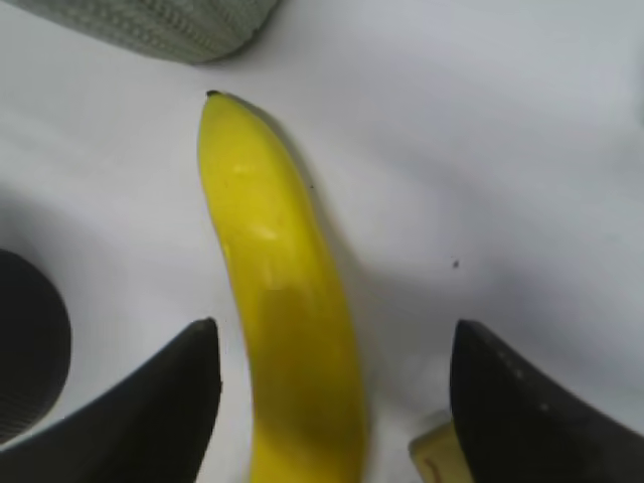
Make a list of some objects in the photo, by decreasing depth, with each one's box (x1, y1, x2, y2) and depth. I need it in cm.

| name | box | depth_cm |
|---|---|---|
| yellow block | [410, 423, 473, 483] | 16.2 |
| yellow banana | [199, 93, 367, 483] | 15.1 |

